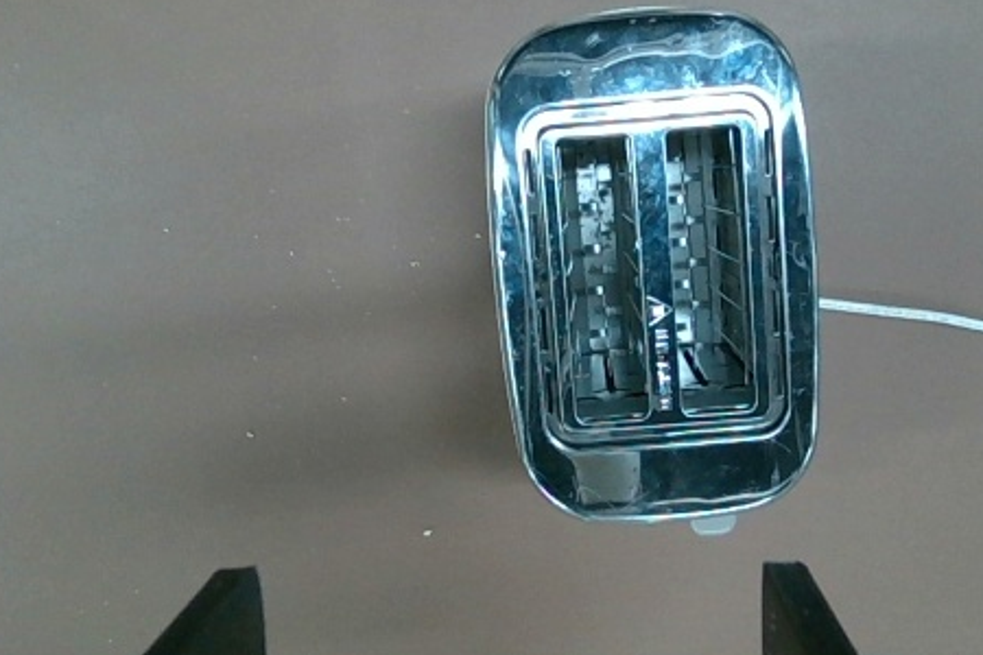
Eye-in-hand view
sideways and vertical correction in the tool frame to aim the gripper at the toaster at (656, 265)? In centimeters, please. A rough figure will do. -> 6 cm right, 3 cm up.
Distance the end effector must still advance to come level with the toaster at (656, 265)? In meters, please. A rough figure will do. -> 0.25 m.
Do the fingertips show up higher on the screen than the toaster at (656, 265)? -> No.
